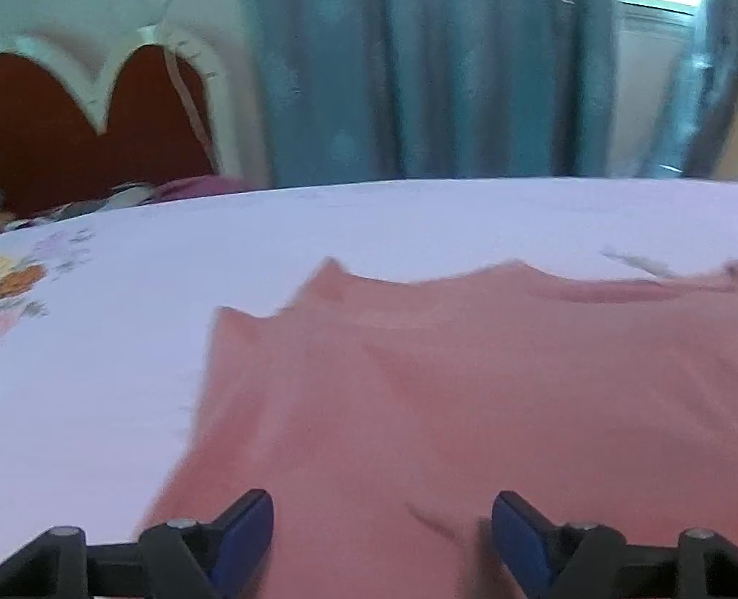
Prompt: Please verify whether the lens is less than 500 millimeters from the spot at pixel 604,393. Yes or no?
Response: yes

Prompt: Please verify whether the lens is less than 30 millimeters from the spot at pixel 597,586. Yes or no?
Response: no

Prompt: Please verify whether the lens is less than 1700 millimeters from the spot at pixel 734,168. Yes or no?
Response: yes

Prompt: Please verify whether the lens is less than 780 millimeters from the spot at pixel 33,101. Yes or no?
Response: no

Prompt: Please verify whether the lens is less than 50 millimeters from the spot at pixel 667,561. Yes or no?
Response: no

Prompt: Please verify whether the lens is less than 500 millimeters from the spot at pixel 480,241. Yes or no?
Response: yes

